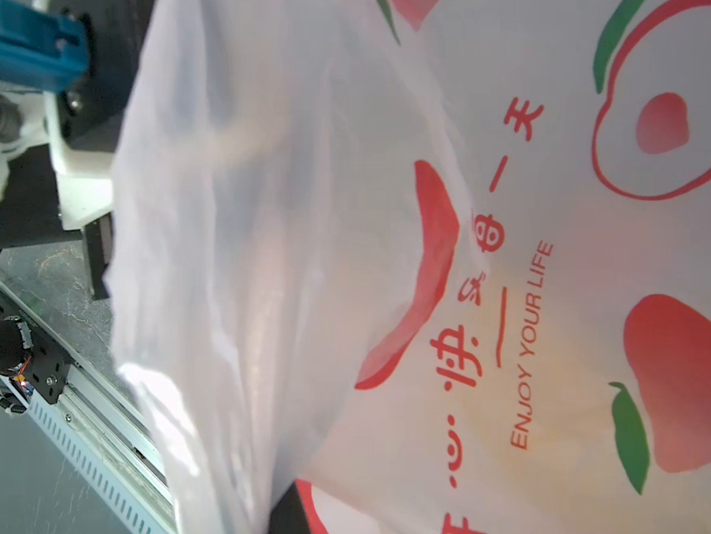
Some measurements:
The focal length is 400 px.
Q1. What distance separates the spot at (158, 521) from the camera? No need to be exact.
A1. 41 centimetres from the camera.

Q2. What's the distance from my viewpoint to the spot at (135, 439)? No need to be exact.
A2. Close to 42 centimetres.

Q3. Tell me the distance from the viewpoint to the spot at (9, 269). No need to be exact.
A3. I'd say 48 centimetres.

Q4. how far the spot at (281, 514) from the spot at (158, 521)
No need to be exact.
A4. Approximately 46 centimetres.

Q5. From the camera's point of view, which is nearer: the spot at (87, 530) or the spot at (281, 514)?
A5. The spot at (281, 514).

Q6. Compute the depth of the spot at (31, 300) in camera coordinates. No need to be exact.
A6. Depth: 47 centimetres.

Q7. Work out how far the spot at (81, 493) is from the camera's viewpoint. No need to be exact.
A7. It's about 45 centimetres away.

